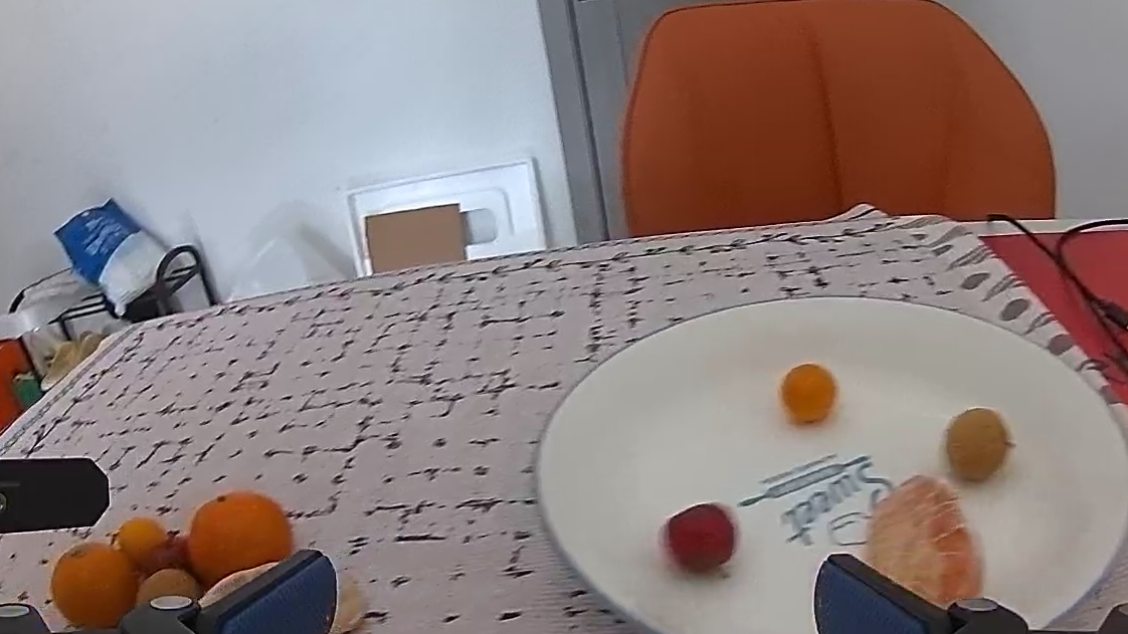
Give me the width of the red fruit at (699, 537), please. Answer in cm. approx. 2.4 cm
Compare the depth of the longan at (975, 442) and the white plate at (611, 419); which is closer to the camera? the longan
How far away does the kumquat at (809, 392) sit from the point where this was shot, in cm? approx. 29.4 cm
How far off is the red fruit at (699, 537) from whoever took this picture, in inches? approx. 9.2 in
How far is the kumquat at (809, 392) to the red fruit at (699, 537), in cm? approx. 9.3 cm
